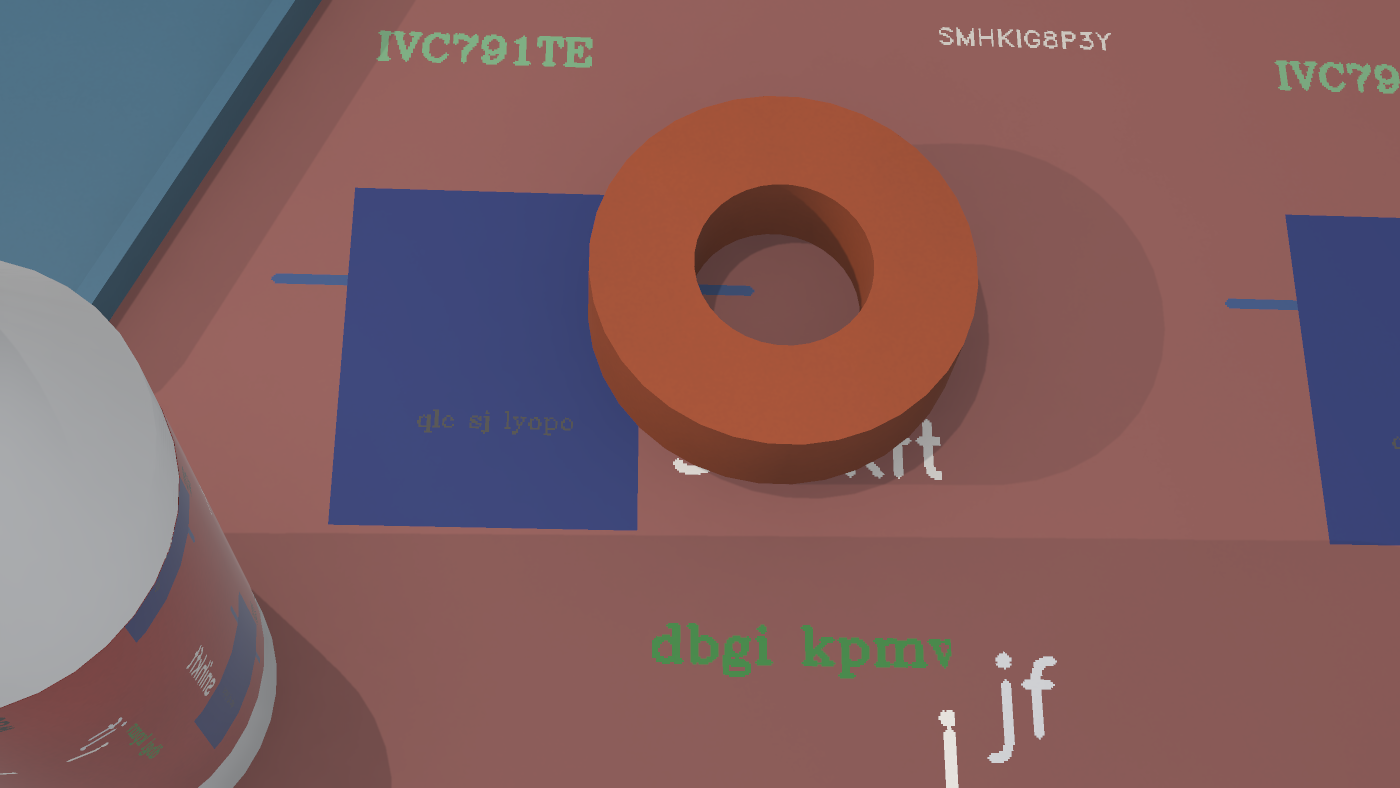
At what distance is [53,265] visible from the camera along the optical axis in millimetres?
354

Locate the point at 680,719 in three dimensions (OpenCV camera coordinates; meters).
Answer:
(-0.003, 0.055, 0.330)

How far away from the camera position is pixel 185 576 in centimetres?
25.5

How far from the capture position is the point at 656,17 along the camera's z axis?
38.6cm

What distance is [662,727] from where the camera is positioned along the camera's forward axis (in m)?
0.330

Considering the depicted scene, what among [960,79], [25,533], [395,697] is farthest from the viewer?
[960,79]

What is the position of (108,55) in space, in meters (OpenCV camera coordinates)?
(-0.113, -0.065, 0.372)

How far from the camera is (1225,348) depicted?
1.196 ft

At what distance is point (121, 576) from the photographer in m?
0.231

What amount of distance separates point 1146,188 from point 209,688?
20.1cm

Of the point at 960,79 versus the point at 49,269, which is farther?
the point at 960,79

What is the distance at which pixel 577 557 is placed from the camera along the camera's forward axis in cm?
34.1

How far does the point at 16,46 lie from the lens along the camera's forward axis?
0.372m

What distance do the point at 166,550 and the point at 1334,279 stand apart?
231 millimetres

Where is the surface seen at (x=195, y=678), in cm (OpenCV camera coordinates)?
(-7.1, 4.0, 27.5)

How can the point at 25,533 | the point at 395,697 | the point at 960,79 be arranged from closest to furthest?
the point at 25,533
the point at 395,697
the point at 960,79

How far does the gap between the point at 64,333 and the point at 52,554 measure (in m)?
0.026

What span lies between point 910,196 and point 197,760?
156 mm

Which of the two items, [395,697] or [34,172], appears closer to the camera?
[395,697]

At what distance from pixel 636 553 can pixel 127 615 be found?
0.118 metres

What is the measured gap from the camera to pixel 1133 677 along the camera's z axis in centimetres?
33.8
